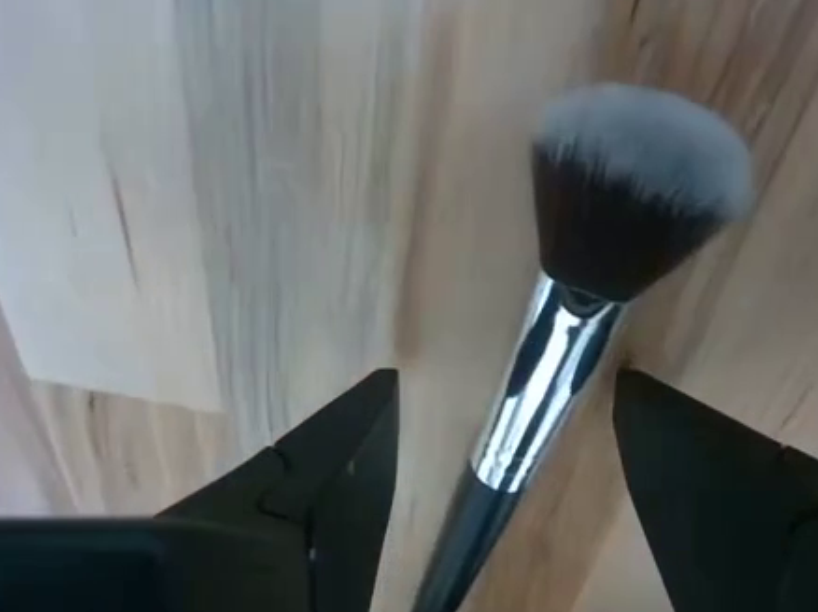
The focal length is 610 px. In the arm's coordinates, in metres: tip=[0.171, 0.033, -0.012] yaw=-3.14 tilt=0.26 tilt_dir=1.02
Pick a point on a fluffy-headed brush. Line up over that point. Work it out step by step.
Fluffy-headed brush: pixel (591, 290)
Spot straight below the gripper: (512, 398)
Error right in the picture ~ 0.011 m
Error up in the picture ~ 0.025 m
Picture right, in the arm's axes = (cos(yaw), sin(yaw)) = (cos(-3.14), sin(-3.14)) = (-1.000, -0.002)
Picture up, in the arm's axes = (-sin(yaw), cos(yaw)) = (0.002, -1.000)
Move = error right * picture right + error up * picture up = 0.011 * (-1.000, -0.002) + 0.025 * (0.002, -1.000) = (-0.011, -0.025) m
New position = tip + move = (0.171, 0.033) + (-0.011, -0.025) = (0.160, 0.008) m
Length of the move = sqrt((-0.011)**2 + (-0.025)**2) = 0.027 m
Already lined up (within 0.02 m)? 0.027 >= 0.02, so no
